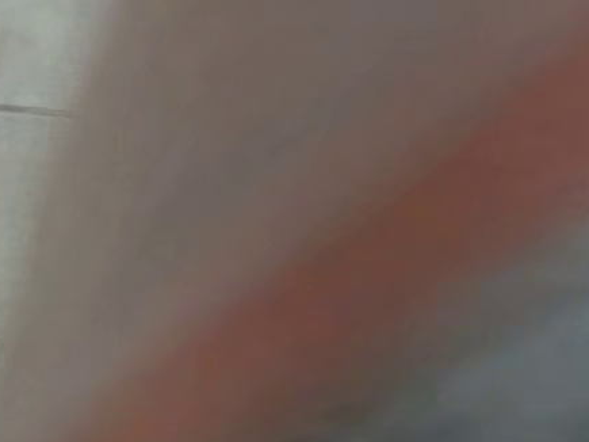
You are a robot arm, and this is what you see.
Operator: How far off is the spot at <98, 3> from whoever took this picture?
(A) 71.5 centimeters (B) 32.9 centimeters (C) 155.4 centimeters (D) 15.1 centimeters
Robot: B
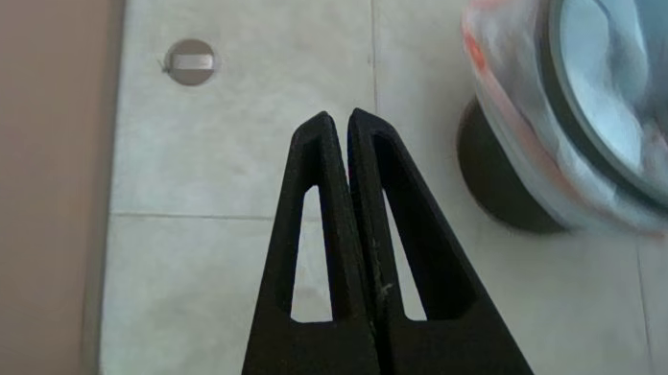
Operator: How far off is the spot at <211, 365> from whoever took this picture?
(A) 65.1 centimeters (B) 6.3 centimeters (C) 13.8 centimeters (D) 30.0 centimeters
Robot: A
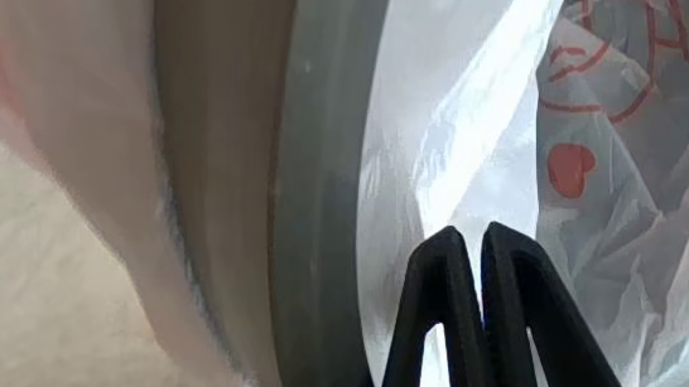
Operator: How far off is the spot at <39, 327> from whoever took this picture?
(A) 43.0 centimeters (B) 68.0 centimeters (C) 27.3 centimeters
Robot: A
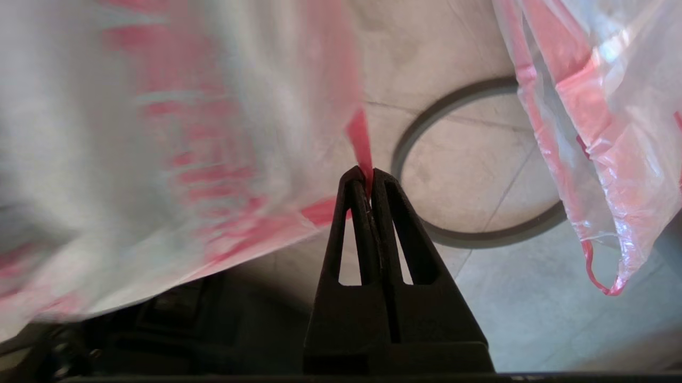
Operator: How far off is the spot at <446, 179> from whoever took this picture?
(A) 44.1 centimeters (B) 93.6 centimeters (C) 20.8 centimeters
Robot: A
